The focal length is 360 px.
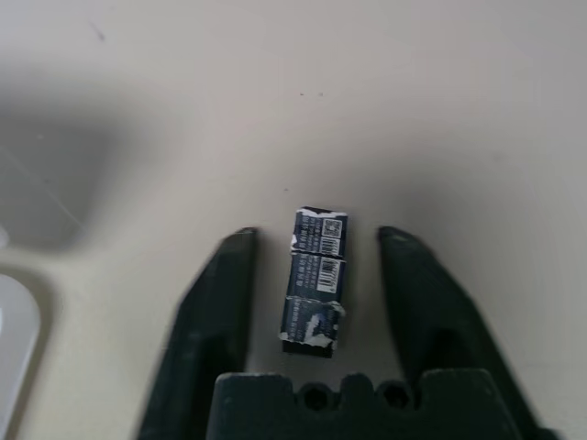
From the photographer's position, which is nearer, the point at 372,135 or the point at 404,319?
the point at 404,319

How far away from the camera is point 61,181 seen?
4.88 inches

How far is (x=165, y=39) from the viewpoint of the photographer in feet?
0.443

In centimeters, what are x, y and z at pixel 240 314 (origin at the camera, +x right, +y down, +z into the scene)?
(-1.1, 2.3, 8.8)

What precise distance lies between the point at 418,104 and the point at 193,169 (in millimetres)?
83

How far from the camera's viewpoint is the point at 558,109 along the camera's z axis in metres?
0.129

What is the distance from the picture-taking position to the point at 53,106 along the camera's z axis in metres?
0.130

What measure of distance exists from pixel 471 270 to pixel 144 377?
10.8cm

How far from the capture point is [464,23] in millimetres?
136

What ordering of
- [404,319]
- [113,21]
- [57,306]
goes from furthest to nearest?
[113,21] > [57,306] > [404,319]

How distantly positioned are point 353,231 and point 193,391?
7.1 centimetres

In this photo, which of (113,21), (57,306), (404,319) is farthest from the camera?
(113,21)

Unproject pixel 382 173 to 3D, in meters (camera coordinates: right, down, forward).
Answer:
(0.033, -0.016, 0.124)

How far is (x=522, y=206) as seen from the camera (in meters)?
0.121

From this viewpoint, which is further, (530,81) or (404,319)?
(530,81)

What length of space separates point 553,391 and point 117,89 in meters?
0.175

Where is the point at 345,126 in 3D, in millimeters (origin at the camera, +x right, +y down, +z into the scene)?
(20, -33, 127)

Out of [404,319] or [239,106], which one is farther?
[239,106]

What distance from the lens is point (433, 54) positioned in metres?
0.133

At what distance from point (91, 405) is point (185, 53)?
0.401ft

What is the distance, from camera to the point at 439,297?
87 mm

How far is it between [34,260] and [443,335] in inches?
4.88

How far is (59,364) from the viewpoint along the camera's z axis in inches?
4.34
